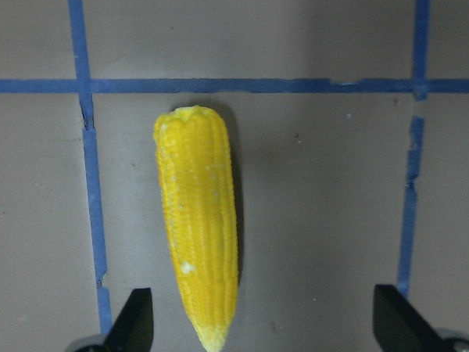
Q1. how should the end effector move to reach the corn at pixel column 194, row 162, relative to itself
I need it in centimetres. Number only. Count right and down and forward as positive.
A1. [-3.7, -5.2, 7.3]

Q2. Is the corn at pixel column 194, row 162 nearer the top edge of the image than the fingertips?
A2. yes

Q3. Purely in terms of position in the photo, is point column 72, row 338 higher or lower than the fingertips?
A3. lower

